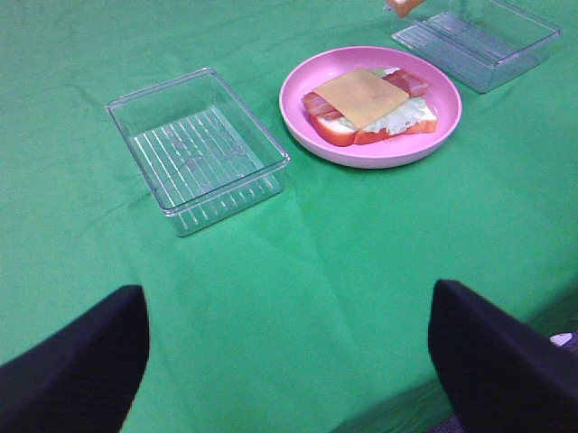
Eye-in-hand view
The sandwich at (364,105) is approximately 14.3cm in width.
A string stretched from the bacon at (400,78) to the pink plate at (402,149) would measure 9.9cm.
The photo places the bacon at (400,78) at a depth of 54.4cm.
